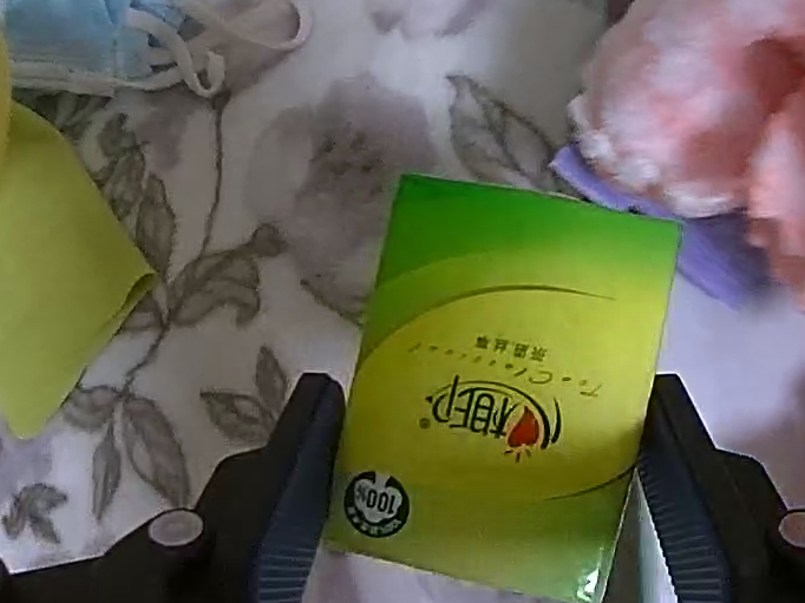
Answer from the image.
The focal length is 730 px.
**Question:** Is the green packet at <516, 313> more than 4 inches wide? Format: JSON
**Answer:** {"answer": false}

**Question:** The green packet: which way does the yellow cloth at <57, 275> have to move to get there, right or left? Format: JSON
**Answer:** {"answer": "right"}

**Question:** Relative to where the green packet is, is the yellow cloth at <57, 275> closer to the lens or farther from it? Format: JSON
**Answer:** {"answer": "farther"}

